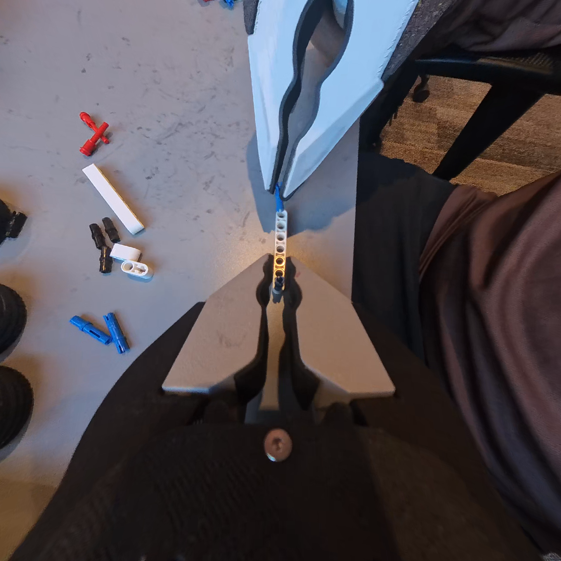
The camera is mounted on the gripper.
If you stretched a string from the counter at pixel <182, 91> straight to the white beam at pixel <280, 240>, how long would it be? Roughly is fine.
6 inches

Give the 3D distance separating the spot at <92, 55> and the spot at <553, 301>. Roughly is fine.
15 inches

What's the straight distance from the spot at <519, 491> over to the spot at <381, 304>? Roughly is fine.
7 inches

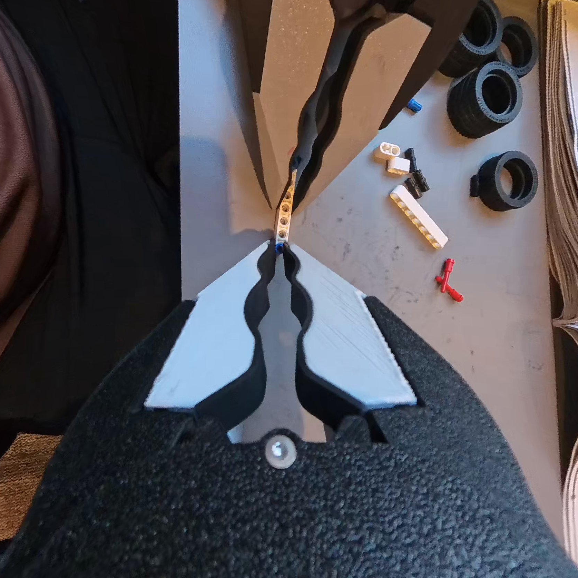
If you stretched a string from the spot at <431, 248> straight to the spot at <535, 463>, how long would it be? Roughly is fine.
8 inches

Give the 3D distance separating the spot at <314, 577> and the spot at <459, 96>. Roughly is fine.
10 inches

